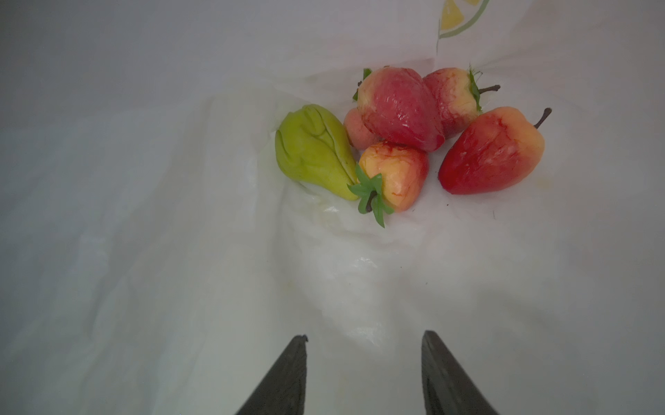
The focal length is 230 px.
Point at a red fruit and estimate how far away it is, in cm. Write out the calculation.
Pixel: (398, 110)
Edges: (381, 68), (413, 146)
Apparent span = √((413 − 381)² + (146 − 68)²) = 84 px
Real span ≈ 5.7 cm
Depth = focal length × real span / apparent span = 230 × 5.7 / 84 = 15.6 cm
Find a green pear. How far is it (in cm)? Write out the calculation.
Pixel: (312, 147)
Edges: (310, 183), (335, 116)
Apparent span = √((335 − 310)² + (183 − 116)²) = 72 px
Real span ≈ 6.0 cm
Depth = focal length × real span / apparent span = 230 × 6.0 / 72 = 19.2 cm
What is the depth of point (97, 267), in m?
0.245
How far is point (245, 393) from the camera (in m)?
0.166
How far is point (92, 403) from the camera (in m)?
0.186
